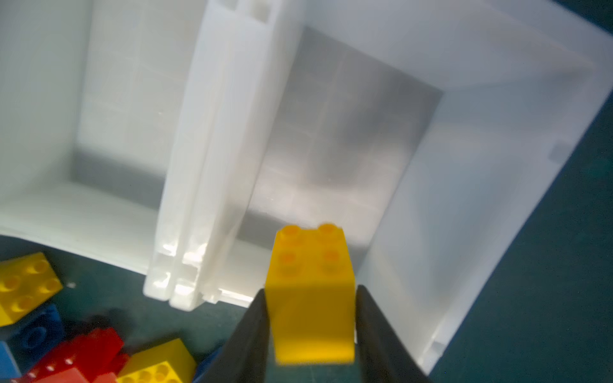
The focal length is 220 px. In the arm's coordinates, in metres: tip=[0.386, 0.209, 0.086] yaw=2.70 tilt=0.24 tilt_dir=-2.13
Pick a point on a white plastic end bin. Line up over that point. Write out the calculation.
White plastic end bin: pixel (465, 198)
Going straight down, the gripper lands at: (306, 307)
Error right in the picture ≈ 0.073 m
Error up in the picture ≈ 0.044 m
Picture right, in the arm's axes = (cos(yaw), sin(yaw)) = (cos(2.70), sin(2.70)) = (-0.904, 0.427)
Picture up, in the arm's axes = (-sin(yaw), cos(yaw)) = (-0.427, -0.904)
Move = error right * picture right + error up * picture up = 0.073 * (-0.904, 0.427) + 0.044 * (-0.427, -0.904) = (-0.085, -0.009) m
Goal = tip + move = (0.386, 0.209) + (-0.085, -0.009) = (0.301, 0.200) m
Distance to move = sqrt((-0.085)^2 + (-0.009)^2) = 0.085 m
Lined up before moving (within 0.02 m)? 0.085 >= 0.02, so no
